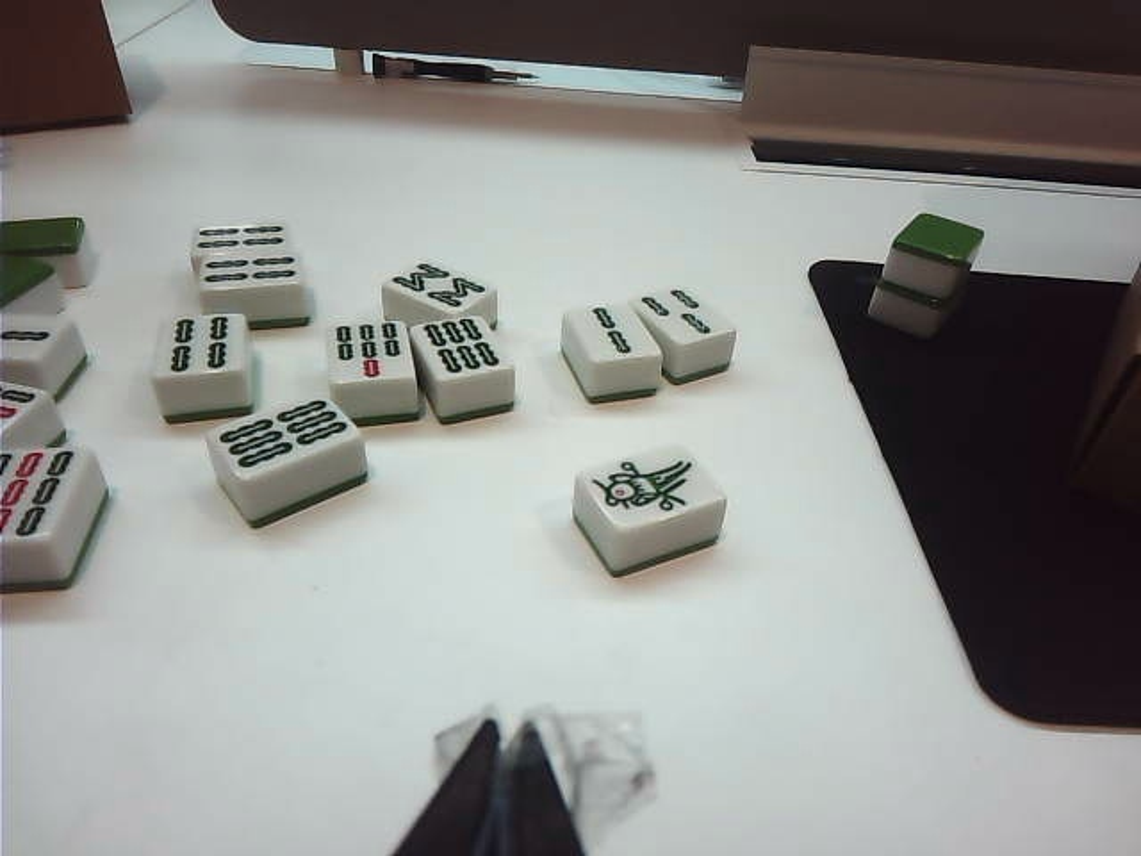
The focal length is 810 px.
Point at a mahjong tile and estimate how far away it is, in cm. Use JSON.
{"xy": [282, 459], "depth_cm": 26.9}
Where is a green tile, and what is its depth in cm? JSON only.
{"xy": [940, 239], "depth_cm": 38.3}
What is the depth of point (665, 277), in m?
0.437
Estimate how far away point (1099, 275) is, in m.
0.478
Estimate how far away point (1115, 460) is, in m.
0.304
